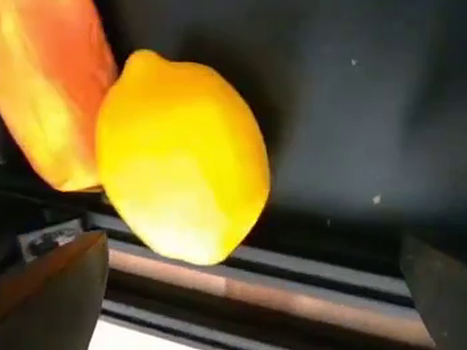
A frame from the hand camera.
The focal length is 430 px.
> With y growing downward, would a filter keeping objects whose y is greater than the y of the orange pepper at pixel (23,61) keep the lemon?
Yes
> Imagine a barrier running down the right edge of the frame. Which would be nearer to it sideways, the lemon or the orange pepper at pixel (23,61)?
The lemon
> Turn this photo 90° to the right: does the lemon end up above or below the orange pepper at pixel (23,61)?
Below
